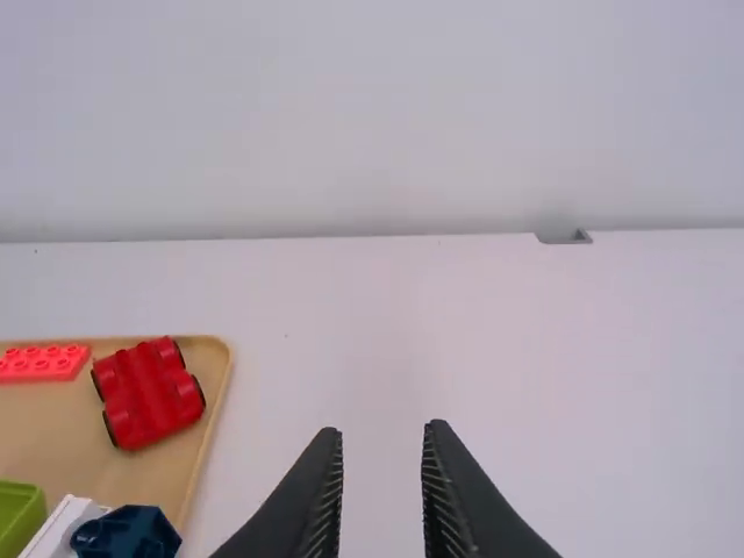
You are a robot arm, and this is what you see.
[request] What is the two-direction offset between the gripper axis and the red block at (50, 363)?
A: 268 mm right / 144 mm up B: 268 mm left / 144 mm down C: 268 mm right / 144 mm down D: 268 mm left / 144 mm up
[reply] B
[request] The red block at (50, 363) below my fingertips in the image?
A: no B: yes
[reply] A
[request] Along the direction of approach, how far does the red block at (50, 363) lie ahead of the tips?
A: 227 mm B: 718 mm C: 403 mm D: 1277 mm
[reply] A
